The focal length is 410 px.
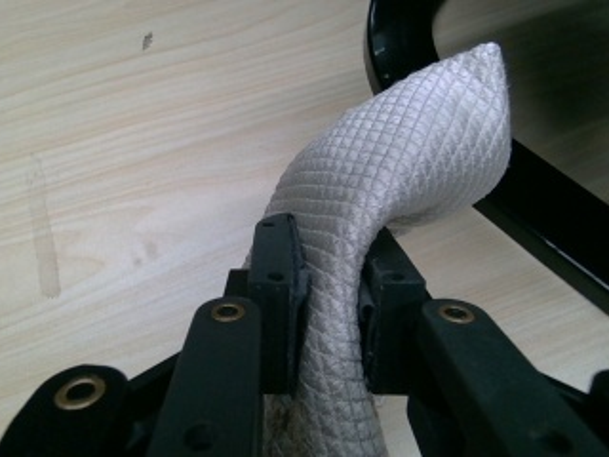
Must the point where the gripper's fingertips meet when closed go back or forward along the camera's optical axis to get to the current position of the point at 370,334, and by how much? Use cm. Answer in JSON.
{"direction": "back", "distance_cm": 3.1}

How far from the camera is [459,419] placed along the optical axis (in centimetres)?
5.6

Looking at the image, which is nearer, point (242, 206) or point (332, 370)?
point (332, 370)

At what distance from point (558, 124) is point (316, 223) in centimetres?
20.3

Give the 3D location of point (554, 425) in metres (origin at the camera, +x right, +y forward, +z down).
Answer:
(0.029, 0.050, 0.023)

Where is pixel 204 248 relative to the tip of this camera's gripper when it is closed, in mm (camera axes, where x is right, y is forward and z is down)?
(-54, 89, 3)

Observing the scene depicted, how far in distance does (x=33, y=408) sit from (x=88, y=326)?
149mm

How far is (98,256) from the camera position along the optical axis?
200mm

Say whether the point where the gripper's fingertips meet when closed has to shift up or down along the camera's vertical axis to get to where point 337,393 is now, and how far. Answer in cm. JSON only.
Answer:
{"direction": "down", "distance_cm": 2.5}

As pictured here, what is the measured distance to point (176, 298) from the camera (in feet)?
0.63

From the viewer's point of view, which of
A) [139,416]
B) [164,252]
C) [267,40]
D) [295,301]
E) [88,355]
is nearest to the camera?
[139,416]

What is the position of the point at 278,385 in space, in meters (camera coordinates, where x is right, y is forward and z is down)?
(-0.005, 0.080, 0.030)

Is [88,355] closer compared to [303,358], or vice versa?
[303,358]

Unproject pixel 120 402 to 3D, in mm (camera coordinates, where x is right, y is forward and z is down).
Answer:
(-26, 55, 24)

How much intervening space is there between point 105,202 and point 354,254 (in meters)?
0.17

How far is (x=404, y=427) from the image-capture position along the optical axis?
0.559ft

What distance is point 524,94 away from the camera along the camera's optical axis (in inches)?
9.58

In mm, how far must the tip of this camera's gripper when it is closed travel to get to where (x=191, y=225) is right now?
113

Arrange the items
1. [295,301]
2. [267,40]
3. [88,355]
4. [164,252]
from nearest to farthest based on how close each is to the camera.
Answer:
[295,301], [88,355], [164,252], [267,40]

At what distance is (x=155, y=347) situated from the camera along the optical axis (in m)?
0.18

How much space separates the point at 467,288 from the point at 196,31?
0.23 metres

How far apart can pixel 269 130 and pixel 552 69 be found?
0.566ft

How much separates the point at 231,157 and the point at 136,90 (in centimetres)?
7.9

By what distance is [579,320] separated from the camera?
19.0 cm

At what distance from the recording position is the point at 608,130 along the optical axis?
23.3 centimetres

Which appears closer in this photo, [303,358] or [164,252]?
[303,358]

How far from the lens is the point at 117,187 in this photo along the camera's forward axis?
0.22 meters
